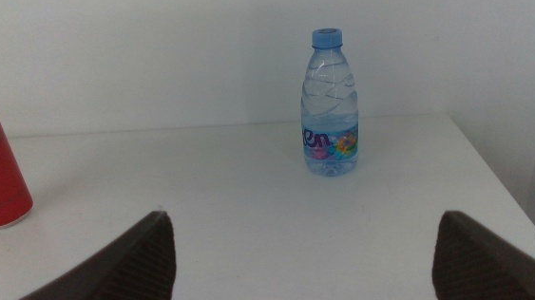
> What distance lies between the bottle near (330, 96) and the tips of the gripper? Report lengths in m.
approximately 0.354 metres
